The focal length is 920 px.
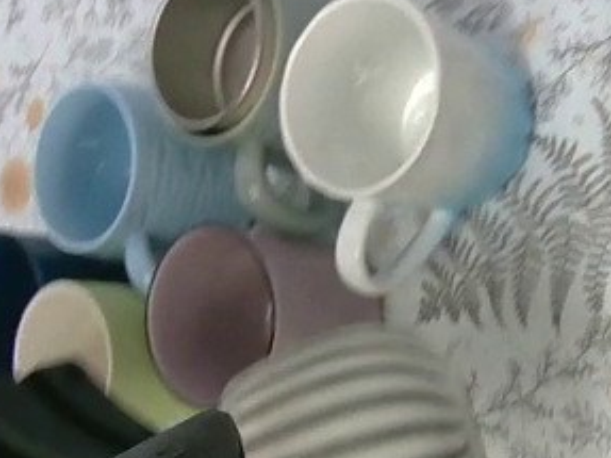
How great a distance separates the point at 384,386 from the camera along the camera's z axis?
28.4cm

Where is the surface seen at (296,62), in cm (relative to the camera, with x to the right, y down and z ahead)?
(-0.1, -7.4, 43.2)

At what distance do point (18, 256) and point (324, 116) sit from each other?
0.757 ft

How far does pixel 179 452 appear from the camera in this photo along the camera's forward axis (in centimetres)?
12.8

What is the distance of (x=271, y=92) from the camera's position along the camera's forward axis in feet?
1.466

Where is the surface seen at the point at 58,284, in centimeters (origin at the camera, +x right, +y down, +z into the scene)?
(-12.2, 3.0, 50.7)

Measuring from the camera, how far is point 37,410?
292 mm

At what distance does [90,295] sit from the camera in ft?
1.616

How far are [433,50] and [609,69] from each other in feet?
0.317

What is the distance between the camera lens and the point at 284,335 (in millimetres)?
430

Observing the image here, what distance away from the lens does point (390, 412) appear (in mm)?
279

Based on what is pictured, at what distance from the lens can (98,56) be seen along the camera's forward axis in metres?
0.674

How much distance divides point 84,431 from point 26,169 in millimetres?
454

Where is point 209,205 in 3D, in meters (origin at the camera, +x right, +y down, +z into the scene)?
(-0.049, -0.012, 0.535)

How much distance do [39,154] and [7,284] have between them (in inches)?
3.46

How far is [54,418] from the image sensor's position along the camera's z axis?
0.293 metres
